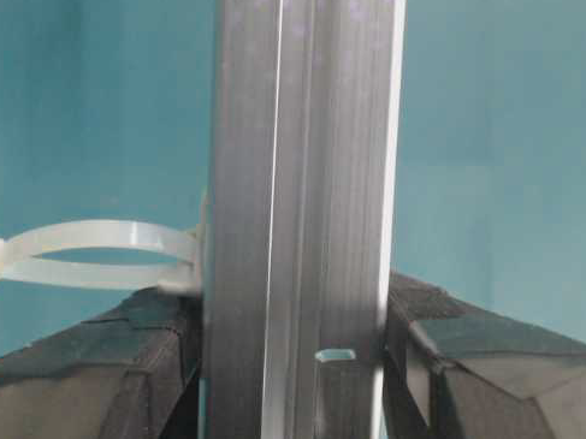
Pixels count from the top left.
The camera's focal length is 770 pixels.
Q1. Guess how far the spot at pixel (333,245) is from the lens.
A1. It's roughly 11.4 centimeters from the lens.

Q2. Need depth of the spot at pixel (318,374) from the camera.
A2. It's 11.5 centimeters away.

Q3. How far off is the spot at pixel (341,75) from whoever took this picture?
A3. I'd say 11.2 centimeters.

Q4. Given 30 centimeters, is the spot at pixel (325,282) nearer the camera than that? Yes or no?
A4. yes

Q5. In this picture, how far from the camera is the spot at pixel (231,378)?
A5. Its depth is about 11.4 centimeters.

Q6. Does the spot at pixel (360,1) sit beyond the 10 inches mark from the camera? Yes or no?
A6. no

